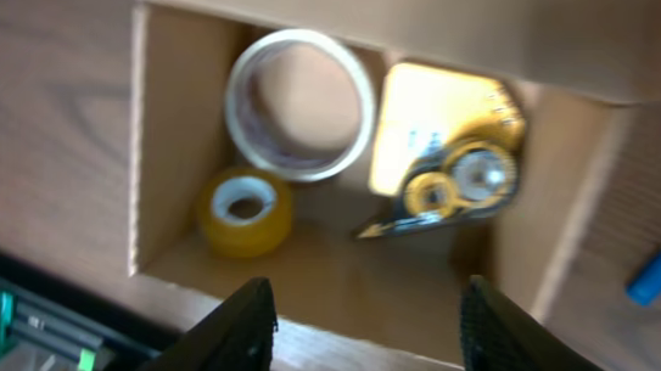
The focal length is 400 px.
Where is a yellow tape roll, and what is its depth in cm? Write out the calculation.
Location: (242, 236)
Edge pixels: (197, 212), (291, 212)
Span in pixels = 291 - 197 = 94 px
Real span: about 5.3 cm
Distance = focal length * real span / span in pixels = 400 * 5.3 / 94 = 22.6 cm
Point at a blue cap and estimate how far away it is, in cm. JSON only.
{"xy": [659, 274], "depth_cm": 24.7}
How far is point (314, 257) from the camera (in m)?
0.243
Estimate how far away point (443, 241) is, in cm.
27.0
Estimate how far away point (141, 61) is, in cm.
16.3
